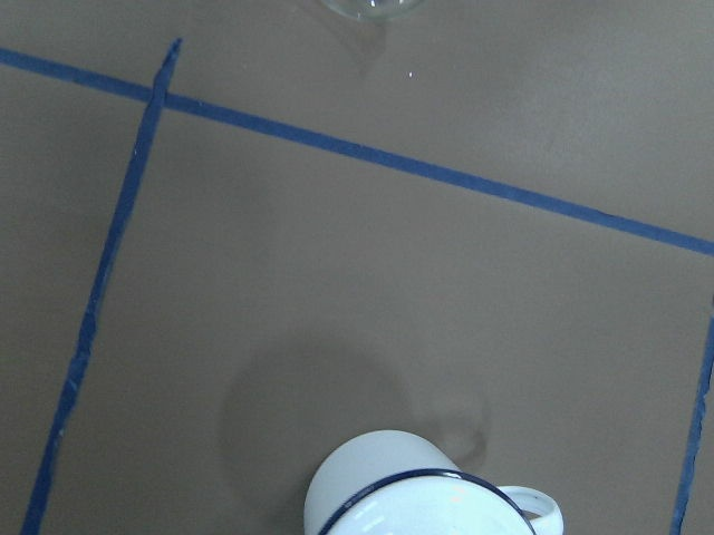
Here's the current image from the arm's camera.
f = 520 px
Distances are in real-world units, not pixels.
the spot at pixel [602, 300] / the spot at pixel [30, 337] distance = 13.8 inches
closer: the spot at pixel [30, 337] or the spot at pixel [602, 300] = The spot at pixel [30, 337]
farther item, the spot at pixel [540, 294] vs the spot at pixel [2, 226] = The spot at pixel [540, 294]
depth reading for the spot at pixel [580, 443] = 13.2 inches
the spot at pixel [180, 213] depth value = 12.0 inches
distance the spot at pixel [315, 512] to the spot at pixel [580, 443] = 7.1 inches
